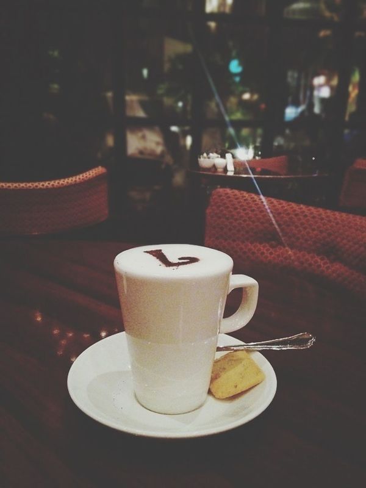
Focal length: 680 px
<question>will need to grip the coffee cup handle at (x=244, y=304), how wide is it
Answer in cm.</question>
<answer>2.4</answer>
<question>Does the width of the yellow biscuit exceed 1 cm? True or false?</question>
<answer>true</answer>
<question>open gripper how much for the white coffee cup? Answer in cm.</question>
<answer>8.2</answer>
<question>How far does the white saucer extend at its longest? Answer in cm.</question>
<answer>13.6</answer>
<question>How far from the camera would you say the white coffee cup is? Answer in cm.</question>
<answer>44.8</answer>
